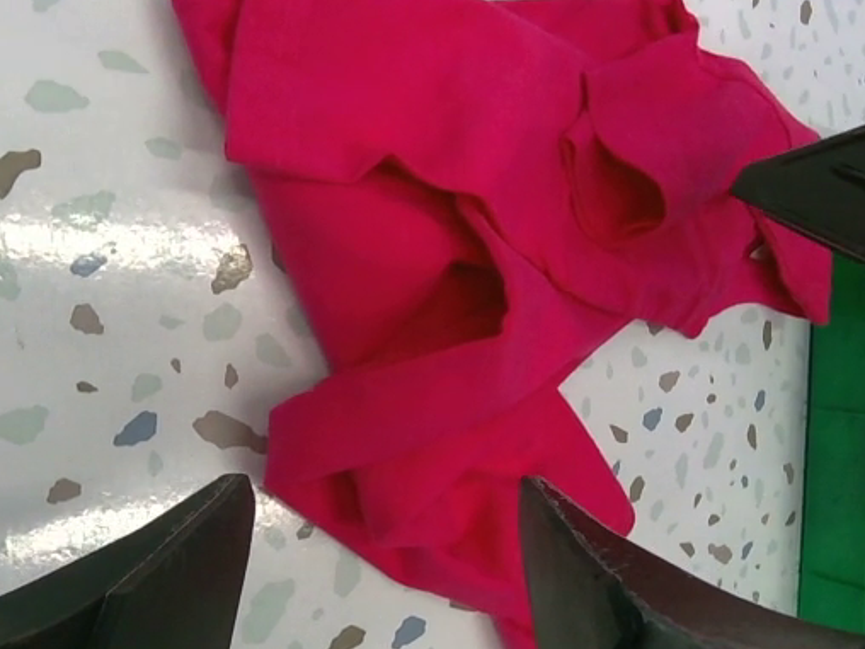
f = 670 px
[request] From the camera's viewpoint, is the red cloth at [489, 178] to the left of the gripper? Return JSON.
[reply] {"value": false}
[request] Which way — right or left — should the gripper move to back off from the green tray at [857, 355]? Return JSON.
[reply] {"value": "left"}
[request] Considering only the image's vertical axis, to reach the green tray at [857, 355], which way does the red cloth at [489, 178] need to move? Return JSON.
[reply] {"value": "down"}
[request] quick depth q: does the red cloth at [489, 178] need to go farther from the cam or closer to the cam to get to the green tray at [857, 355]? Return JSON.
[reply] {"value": "farther"}
